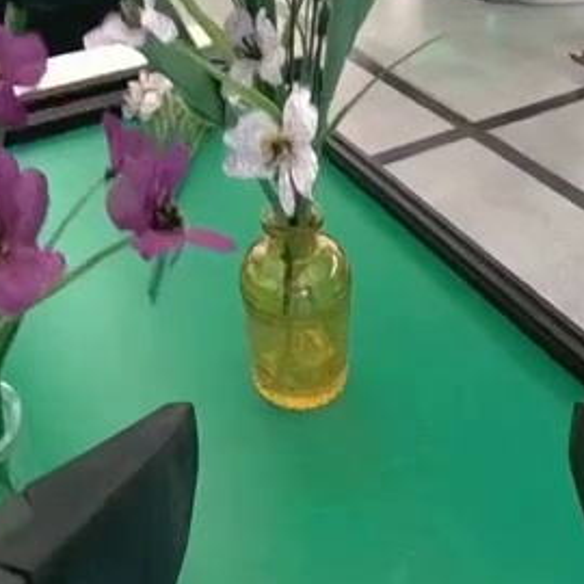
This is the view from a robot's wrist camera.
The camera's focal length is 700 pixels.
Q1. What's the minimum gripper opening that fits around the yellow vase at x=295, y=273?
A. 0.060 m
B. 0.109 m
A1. A

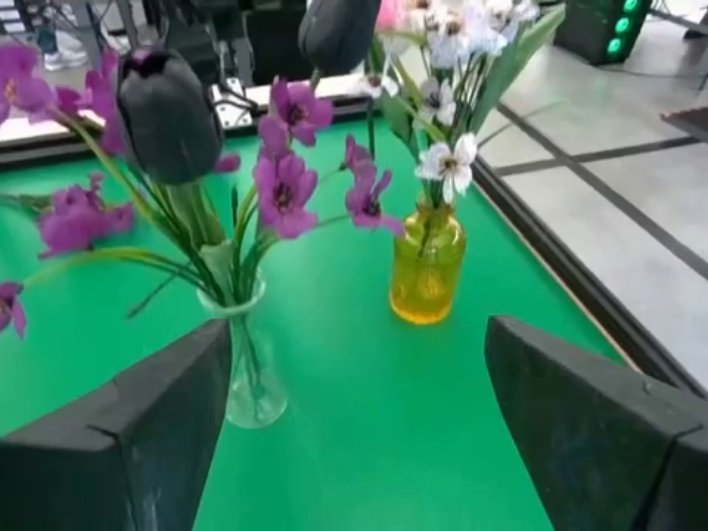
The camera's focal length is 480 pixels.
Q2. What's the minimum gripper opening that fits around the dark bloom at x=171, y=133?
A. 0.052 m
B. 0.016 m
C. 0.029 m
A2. C

